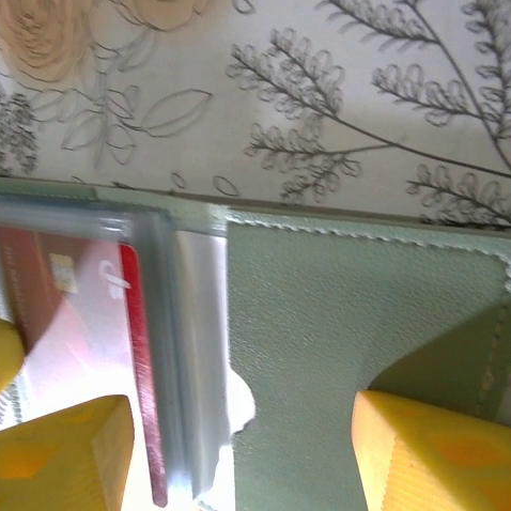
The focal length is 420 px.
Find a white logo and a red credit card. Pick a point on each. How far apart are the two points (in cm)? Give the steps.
White logo: pixel (118, 283), depth ≈ 11.0 cm
Red credit card: pixel (72, 289), depth ≈ 11.9 cm
Gap across the image ≈ 1.6 cm
Depth gap = 11.9 − 11.0 = 0.9 cm
Total distance = √(gap across the image² + depth gap²) = √(1.6² + 0.9²) = 1.8 cm
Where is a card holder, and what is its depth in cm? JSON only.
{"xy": [347, 305], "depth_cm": 8.9}
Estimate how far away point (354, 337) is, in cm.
9.0
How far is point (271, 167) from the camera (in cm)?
9.0
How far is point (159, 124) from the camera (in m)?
0.10
